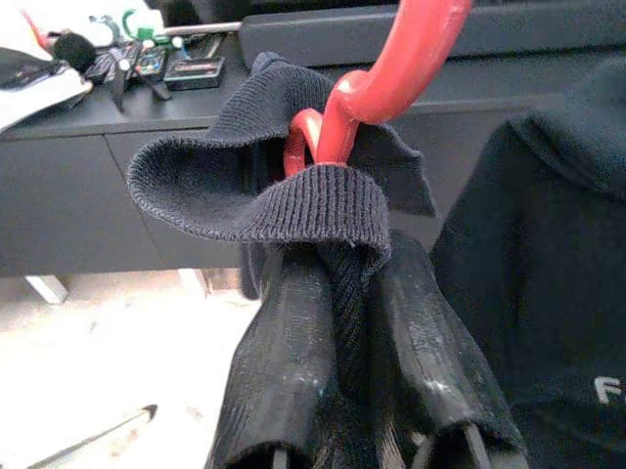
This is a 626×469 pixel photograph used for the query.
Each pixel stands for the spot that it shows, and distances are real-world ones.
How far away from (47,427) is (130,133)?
0.673 meters

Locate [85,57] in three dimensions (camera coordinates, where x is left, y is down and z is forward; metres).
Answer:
(0.426, -0.325, 0.726)

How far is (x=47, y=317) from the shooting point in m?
1.041

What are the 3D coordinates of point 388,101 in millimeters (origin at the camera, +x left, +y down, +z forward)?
(-11, -20, 61)

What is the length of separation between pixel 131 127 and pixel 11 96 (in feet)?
0.662

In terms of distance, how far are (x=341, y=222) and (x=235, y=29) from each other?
0.818 metres

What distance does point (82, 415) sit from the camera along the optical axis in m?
0.845

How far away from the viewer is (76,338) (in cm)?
98.8

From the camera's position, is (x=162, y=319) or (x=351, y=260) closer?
(x=351, y=260)

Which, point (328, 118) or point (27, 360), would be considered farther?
point (27, 360)

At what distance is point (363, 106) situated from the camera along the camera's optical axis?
6.3cm

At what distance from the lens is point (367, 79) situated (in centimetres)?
6.3

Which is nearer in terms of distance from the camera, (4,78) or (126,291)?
(4,78)

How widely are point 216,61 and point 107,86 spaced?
20.0 centimetres

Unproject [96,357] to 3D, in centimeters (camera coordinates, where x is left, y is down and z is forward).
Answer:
(52.9, 30.2, 94.6)

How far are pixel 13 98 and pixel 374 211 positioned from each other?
2.486 feet

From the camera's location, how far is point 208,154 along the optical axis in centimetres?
9.5

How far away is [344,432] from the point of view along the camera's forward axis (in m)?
0.070

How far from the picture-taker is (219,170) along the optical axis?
0.099m

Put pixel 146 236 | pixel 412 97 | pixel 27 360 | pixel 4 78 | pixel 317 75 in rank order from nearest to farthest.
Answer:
pixel 412 97 → pixel 317 75 → pixel 4 78 → pixel 146 236 → pixel 27 360

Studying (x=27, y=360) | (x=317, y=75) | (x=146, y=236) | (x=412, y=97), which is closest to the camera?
(x=412, y=97)

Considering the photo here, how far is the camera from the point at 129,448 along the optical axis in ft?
2.598

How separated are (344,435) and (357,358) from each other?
0.014 meters
